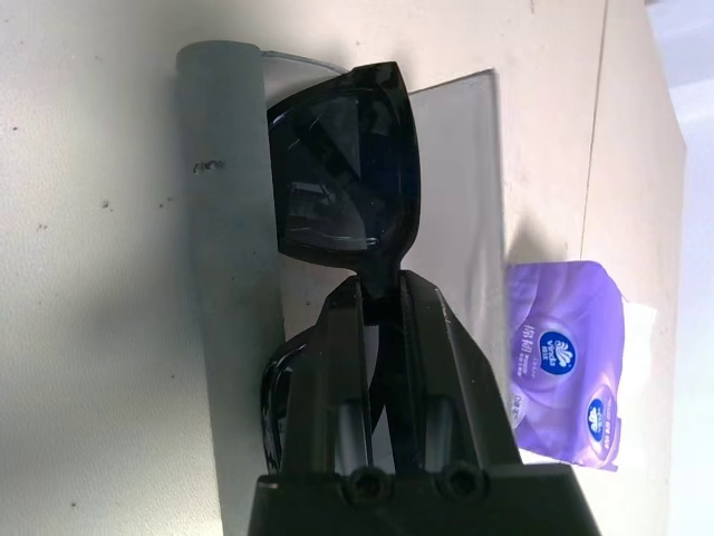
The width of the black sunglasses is 4.4 centimeters.
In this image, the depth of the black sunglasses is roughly 12.9 centimeters.
